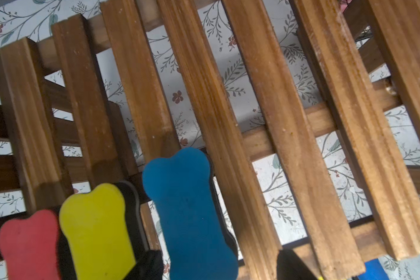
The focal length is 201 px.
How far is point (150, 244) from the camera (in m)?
0.136
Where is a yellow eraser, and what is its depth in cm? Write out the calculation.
Pixel: (97, 240)
Edges: (72, 257), (130, 243)
Size in the image = sqrt((130 - 72)^2 + (257 - 243)^2) = 60 px
Physical size: about 3.4 cm
Distance = focal length * physical size / size in the image = 201 * 3.4 / 60 = 11.4 cm
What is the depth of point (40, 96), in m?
0.136
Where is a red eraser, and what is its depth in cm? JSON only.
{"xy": [30, 261], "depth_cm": 11.1}
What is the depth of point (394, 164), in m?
0.110
